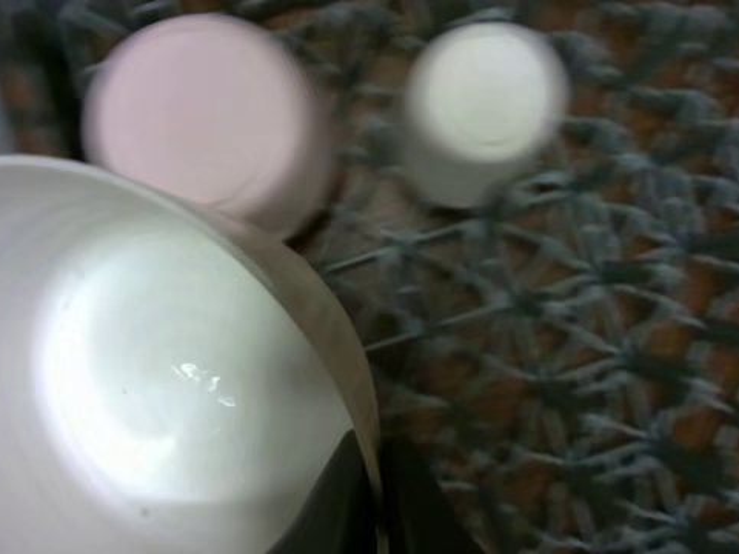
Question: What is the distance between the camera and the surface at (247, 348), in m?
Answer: 0.129

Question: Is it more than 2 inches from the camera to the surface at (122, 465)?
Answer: yes

